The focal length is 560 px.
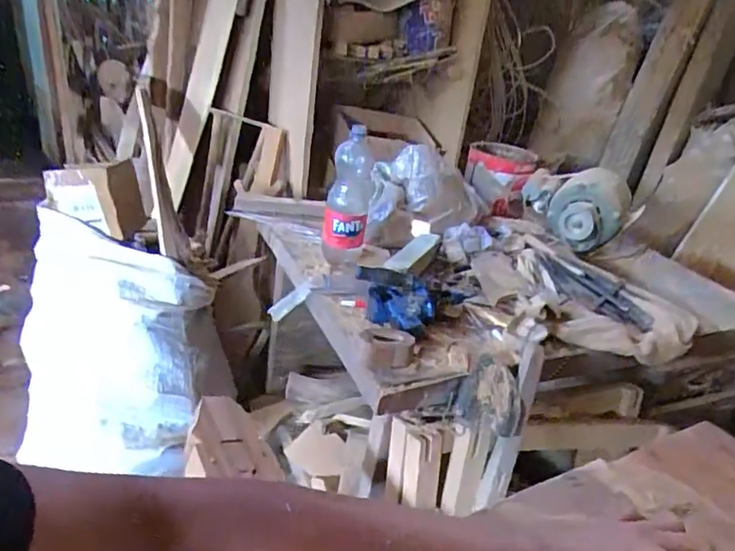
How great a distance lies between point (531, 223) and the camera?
4.217 ft

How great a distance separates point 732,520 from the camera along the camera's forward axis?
1.588 feet

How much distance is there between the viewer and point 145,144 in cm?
114.8

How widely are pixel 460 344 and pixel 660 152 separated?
4.965 ft

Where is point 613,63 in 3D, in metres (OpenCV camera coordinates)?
(0.948, -0.818, 2.151)

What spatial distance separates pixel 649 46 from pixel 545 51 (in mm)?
611

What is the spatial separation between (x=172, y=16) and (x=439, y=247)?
1.283m

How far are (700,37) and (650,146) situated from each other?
39.1 centimetres

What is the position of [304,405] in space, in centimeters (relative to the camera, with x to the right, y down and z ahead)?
(-15.3, 31.6, 135.6)

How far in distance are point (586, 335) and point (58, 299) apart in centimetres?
103.9

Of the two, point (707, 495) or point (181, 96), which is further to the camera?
point (181, 96)

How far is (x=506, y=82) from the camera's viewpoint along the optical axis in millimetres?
1655

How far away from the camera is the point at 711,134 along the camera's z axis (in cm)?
194.8

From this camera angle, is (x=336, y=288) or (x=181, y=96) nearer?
(x=336, y=288)

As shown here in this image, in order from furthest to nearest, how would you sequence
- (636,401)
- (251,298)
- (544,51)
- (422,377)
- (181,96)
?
1. (181,96)
2. (544,51)
3. (251,298)
4. (636,401)
5. (422,377)

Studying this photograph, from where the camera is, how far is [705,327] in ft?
3.612

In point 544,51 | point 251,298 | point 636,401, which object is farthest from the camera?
point 544,51

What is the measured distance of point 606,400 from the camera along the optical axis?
1.003 meters

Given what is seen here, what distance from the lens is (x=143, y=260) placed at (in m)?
1.110

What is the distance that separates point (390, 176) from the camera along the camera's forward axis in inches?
50.36

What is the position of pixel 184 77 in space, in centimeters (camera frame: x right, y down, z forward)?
(-59.0, -63.7, 179.2)

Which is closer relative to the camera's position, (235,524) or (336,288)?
(235,524)

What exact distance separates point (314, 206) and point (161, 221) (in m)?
0.326
